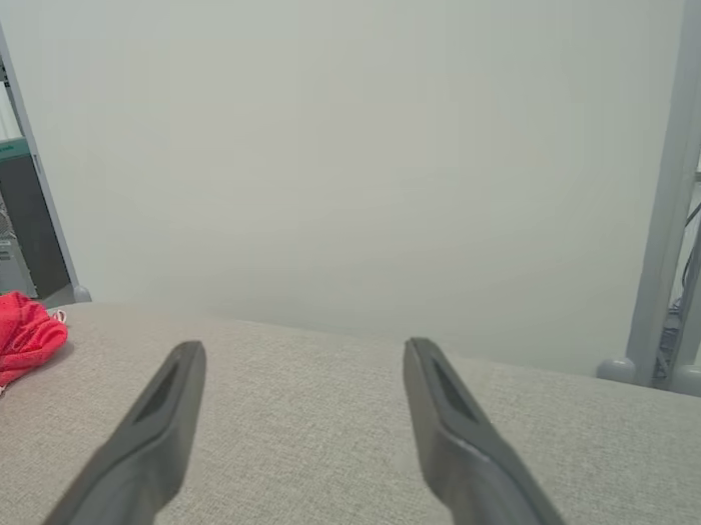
What is the distance between the camera and point (537, 82) in meters? Digits only.
0.519

How far are point (212, 39) and point (454, 104) from each other in meters? Digits only.
0.329

I need to know if point (539, 195) is closer than 0.3 m to the camera. Reply YES or NO.
NO

In terms of distance from the camera, by what margin does point (229, 121) exceed point (413, 27) in meters? Digits only.
0.123

the depth at point (601, 277) in meters? Digits only.
0.554

